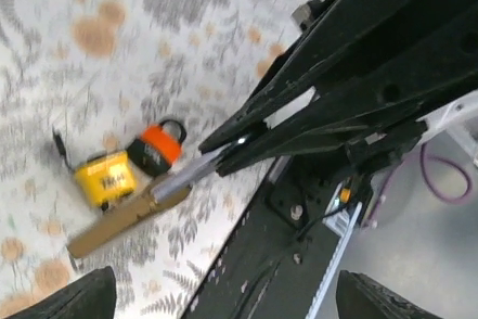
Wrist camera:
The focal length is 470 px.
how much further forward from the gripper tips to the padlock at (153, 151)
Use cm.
Approx. 26.1 cm
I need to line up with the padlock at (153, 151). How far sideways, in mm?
76 mm left
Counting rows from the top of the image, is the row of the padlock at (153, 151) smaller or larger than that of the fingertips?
Smaller
